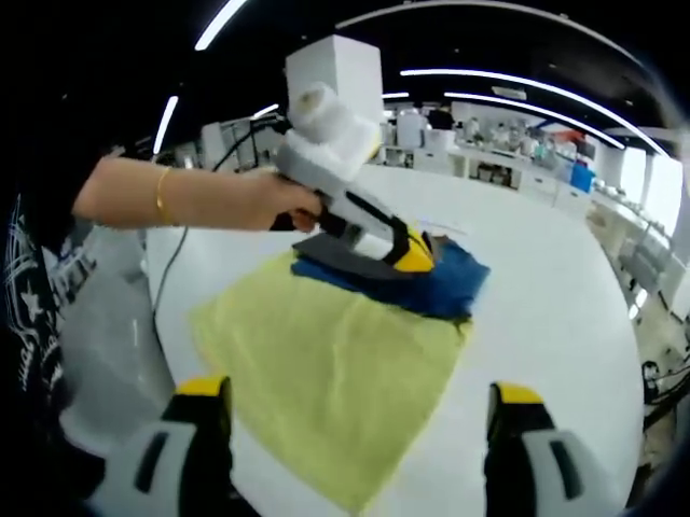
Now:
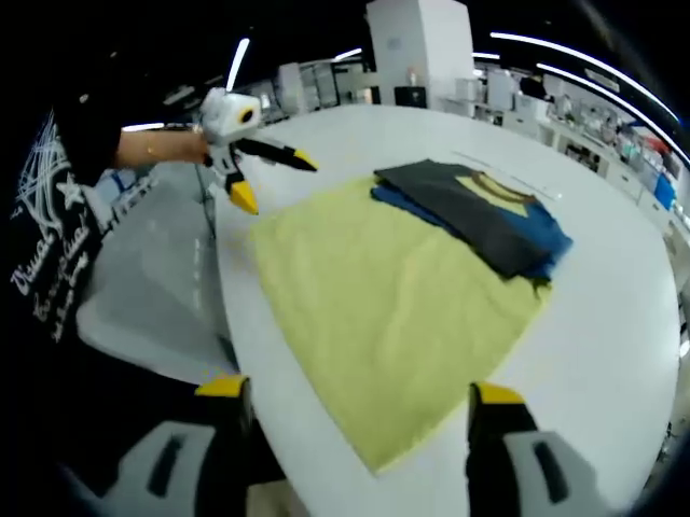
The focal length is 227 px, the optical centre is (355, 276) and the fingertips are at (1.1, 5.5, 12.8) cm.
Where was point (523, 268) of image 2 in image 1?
[443, 312]
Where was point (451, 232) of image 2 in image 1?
[369, 295]
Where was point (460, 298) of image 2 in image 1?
[388, 355]
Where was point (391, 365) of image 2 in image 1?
[340, 427]
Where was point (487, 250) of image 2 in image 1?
[406, 304]
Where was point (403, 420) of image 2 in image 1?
[366, 469]
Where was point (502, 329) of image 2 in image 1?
[433, 371]
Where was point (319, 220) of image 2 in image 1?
[249, 303]
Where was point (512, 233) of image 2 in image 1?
[428, 281]
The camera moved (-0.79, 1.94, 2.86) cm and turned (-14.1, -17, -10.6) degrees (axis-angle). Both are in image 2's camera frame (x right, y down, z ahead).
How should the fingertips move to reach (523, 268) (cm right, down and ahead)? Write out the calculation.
In image 1: (443, 312)
Lens distortion: too large to triangulate
Depth ≈ 20.5 cm
Right of the camera ≈ 19.0 cm
Down from the camera ≈ -0.8 cm
Offset = (right, down, depth) - fingertips = (19.0, -0.8, 20.5) - (1.1, 5.5, 12.8) = (17.9, -6.3, 7.7) cm
Between the fingers? no
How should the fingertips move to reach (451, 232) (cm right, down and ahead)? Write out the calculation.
In image 1: (369, 295)
Lens distortion: too large to triangulate
Depth ≈ 27.0 cm
Right of the camera ≈ 12.3 cm
Down from the camera ≈ -5.7 cm
Offset = (right, down, depth) - fingertips = (12.3, -5.7, 27.0) - (1.1, 5.5, 12.8) = (11.2, -11.2, 14.2) cm
Between the fingers? no
